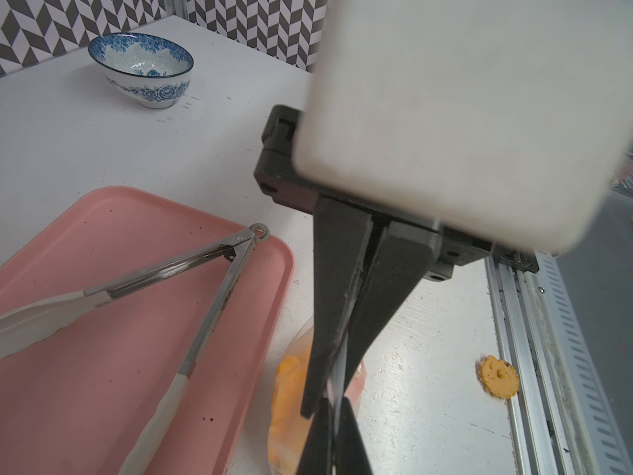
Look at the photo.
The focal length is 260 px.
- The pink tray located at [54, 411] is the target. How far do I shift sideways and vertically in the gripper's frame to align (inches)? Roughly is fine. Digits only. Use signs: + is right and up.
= -7, -3
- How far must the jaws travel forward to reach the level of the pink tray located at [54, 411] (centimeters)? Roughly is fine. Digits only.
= 5
